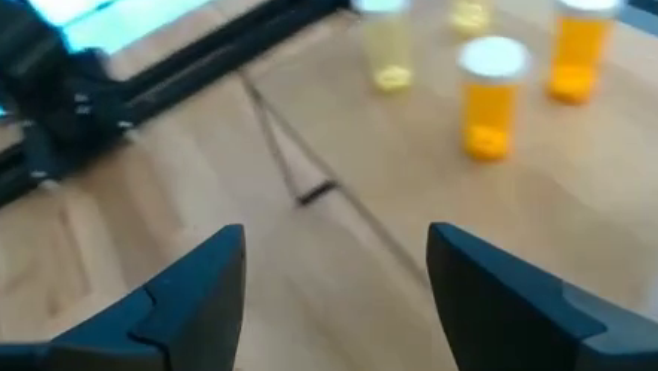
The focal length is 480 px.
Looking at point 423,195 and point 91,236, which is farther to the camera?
point 91,236

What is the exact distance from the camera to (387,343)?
0.36 meters

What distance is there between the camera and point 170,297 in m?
0.07

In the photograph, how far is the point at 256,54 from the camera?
1.956ft

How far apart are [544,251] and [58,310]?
410mm

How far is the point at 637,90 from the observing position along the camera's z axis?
26.5 cm

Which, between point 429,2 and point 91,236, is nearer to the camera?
point 429,2

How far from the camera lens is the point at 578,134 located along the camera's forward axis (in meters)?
0.26

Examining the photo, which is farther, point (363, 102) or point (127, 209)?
point (127, 209)

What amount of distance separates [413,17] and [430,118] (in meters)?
0.10

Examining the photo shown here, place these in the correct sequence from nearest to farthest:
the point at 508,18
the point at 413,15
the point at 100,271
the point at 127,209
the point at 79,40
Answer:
1. the point at 508,18
2. the point at 413,15
3. the point at 100,271
4. the point at 127,209
5. the point at 79,40

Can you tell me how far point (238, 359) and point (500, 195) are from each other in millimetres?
239

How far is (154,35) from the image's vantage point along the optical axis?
2.241ft

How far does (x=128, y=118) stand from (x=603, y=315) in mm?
555

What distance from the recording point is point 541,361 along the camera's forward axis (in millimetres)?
69

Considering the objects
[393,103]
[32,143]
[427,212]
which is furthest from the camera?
[32,143]

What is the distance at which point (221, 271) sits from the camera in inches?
3.20

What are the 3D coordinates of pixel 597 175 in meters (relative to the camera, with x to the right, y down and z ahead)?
(0.129, -0.005, 0.239)

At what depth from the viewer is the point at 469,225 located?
0.24 m

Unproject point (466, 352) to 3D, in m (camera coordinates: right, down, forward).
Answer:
(0.025, 0.030, 0.091)

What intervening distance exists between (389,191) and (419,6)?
6.69 inches

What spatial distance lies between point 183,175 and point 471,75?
363 mm

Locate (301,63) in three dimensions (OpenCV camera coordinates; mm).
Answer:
(-20, -87, 339)
